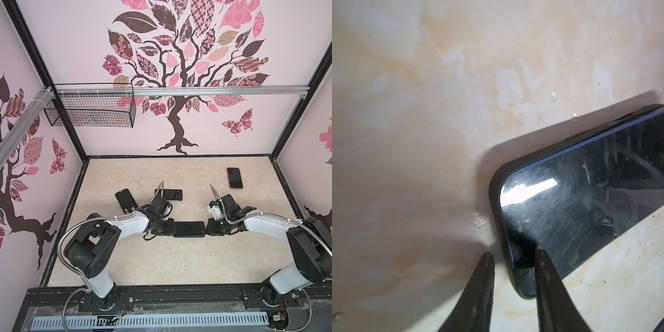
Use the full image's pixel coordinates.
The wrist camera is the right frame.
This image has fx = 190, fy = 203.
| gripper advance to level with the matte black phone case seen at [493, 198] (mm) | 7 |
